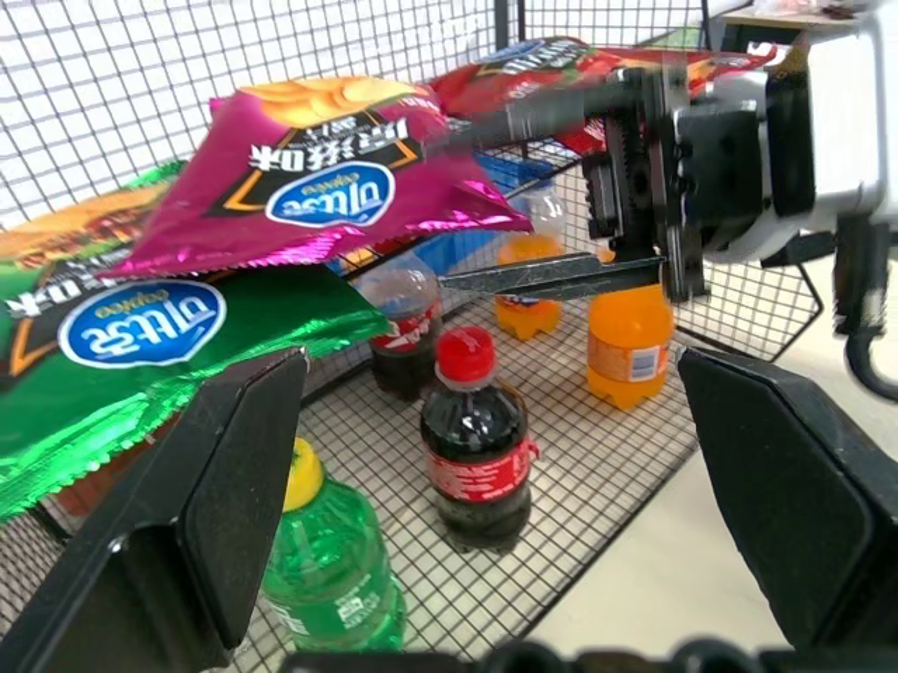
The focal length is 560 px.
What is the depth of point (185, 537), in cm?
6.0
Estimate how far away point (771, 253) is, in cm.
19.2
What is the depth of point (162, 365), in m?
0.172
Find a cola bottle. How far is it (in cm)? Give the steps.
Pixel: (479, 445)
Edges: (427, 449), (527, 432)
Size in pixels = √((527 − 427)² + (449 − 432)²) = 101 px
True size ≈ 5.6 cm
Depth = focal length × true size ÷ size in pixels = 560 × 5.6 ÷ 101 = 31.0 cm
